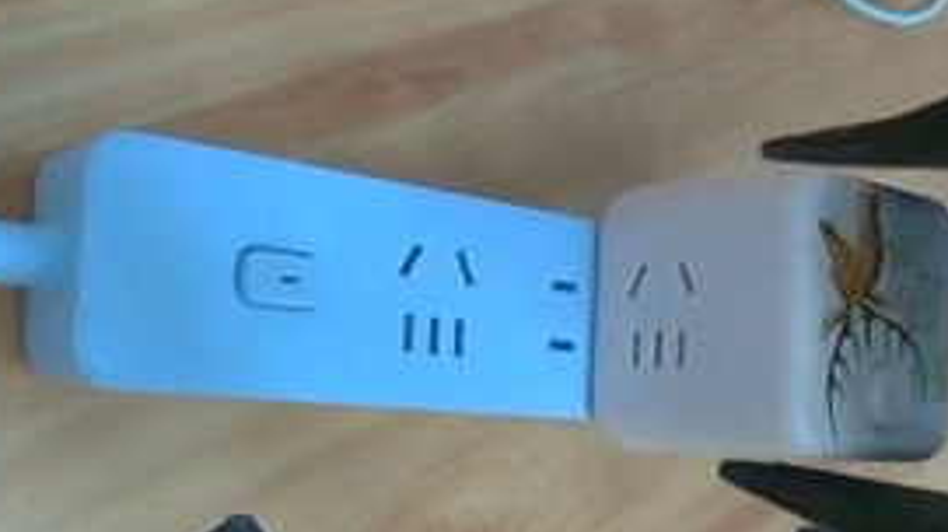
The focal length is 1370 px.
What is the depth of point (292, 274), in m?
0.246
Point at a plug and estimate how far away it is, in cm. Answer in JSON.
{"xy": [778, 302], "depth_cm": 25.9}
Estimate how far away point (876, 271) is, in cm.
27.0
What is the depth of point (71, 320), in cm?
22.3
